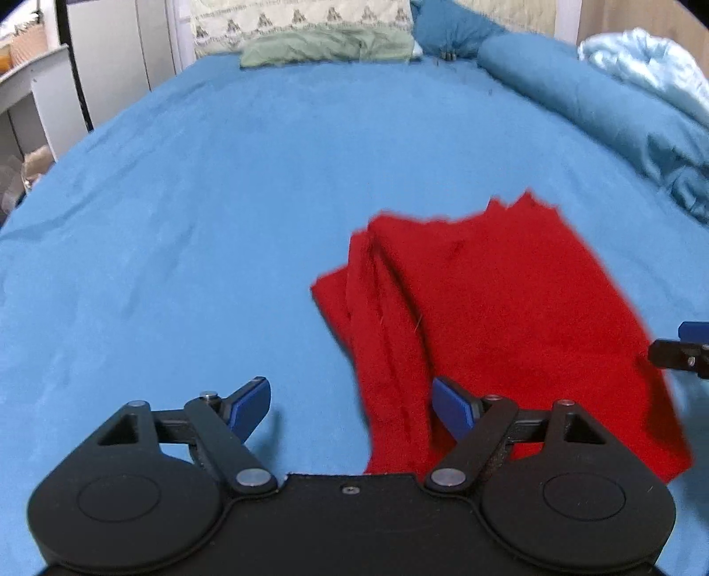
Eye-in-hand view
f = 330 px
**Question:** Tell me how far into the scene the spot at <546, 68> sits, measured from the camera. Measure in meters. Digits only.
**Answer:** 0.581

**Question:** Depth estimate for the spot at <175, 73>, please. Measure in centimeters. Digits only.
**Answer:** 117.0

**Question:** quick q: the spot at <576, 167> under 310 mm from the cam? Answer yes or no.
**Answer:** No.

